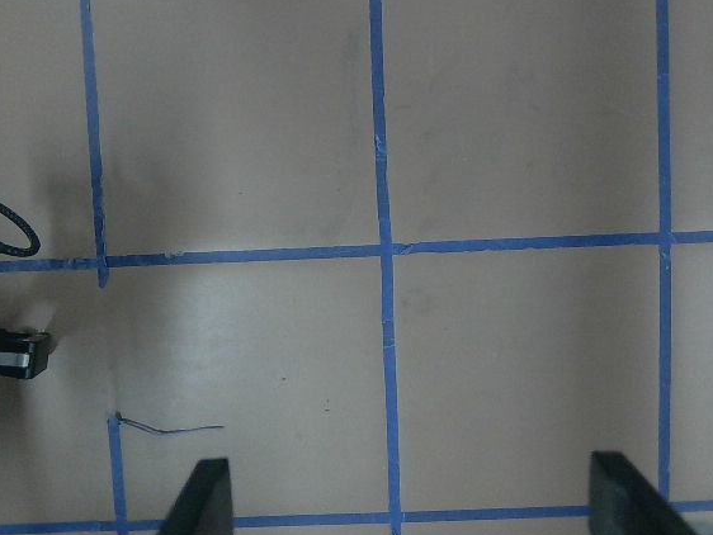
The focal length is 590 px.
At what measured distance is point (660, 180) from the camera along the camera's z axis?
1.631 feet

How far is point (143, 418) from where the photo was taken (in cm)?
53.0

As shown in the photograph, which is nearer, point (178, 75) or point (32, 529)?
point (178, 75)

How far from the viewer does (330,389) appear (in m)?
0.523

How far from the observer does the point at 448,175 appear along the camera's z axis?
1.645 ft

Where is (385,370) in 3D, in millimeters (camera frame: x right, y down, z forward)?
(25, 91, 520)

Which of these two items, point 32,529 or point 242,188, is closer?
point 242,188

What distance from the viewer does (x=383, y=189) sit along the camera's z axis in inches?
19.84

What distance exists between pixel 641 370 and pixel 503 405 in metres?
0.124

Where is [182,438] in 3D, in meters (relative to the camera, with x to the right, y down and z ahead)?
(-0.155, 0.152, 0.531)

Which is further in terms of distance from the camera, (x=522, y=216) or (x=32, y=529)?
(x=32, y=529)

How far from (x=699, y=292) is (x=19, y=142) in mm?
600

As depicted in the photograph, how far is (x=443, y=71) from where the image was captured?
0.493 m

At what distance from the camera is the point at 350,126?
1.638 feet

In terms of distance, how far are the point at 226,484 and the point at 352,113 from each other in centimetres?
40.1

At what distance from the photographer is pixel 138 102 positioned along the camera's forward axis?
501 millimetres

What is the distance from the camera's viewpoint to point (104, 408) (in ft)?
1.737

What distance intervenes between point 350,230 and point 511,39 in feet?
0.685

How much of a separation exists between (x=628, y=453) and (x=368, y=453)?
0.230 metres

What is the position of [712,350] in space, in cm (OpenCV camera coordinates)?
(31.0, 7.2, 51.1)

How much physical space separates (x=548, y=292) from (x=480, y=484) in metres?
0.182
